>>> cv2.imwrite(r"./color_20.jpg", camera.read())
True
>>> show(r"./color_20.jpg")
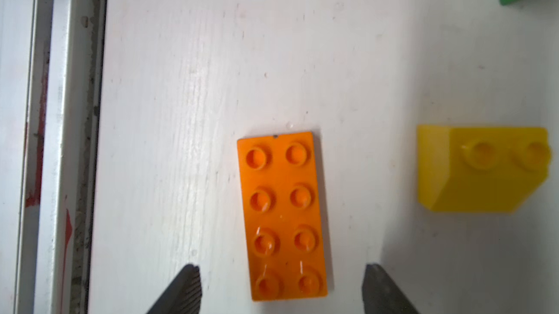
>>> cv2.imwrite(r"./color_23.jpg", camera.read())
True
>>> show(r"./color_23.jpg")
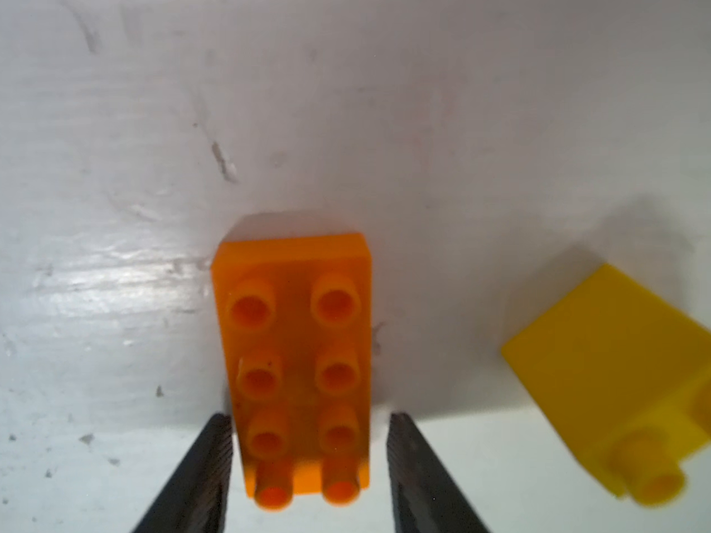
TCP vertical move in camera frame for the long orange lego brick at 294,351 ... up
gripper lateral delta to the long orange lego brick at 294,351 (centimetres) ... left by 0.3
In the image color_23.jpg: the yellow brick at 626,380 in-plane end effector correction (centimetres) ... right by 6.0, then up by 3.0
